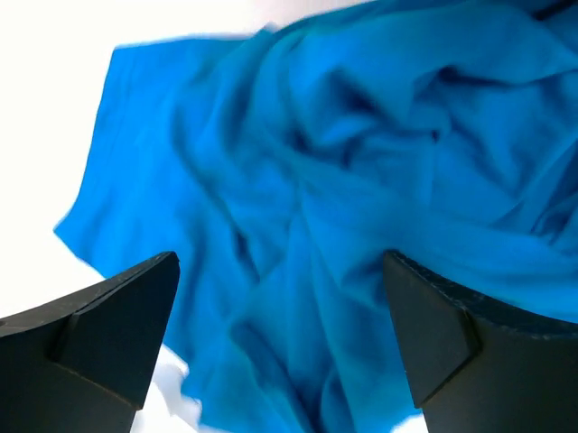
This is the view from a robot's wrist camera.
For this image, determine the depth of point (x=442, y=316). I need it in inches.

Estimated at 3.5 in.

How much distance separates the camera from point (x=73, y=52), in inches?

Estimated at 10.8 in.

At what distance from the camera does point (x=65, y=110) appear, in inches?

Approximately 11.1 in.

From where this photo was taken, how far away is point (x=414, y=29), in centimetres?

The depth is 14.3 cm.

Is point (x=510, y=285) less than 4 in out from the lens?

No

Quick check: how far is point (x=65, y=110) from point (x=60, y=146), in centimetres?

Around 3.0 cm.

